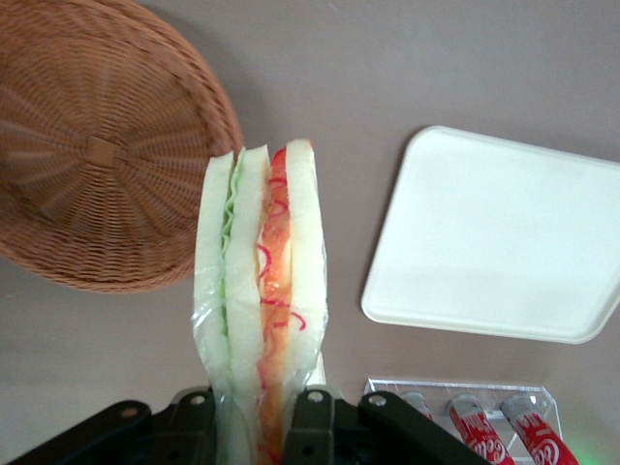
- Tell me if the point at (447, 337) is nearer to the camera than 1100 millimetres.
= Yes.
- Which is at less depth: the point at (552, 374) or the point at (49, 98)?
= point at (49, 98)
- Compute the depth of the point at (137, 313) in camera coordinates. I need it in mm. Roughly is fine. Number only.
= 491
- What depth does the camera see the point at (477, 443) at? I need it in mm. Roughly is fine. Number only.
= 549
- What distance is there between the point at (137, 313) and the point at (552, 374)? I need it in mm. Roughly is fine. Number only.
= 643
- Can you tell how far the point at (428, 389) is from the camera? I need it in mm. Roughly is fine. Number only.
= 596
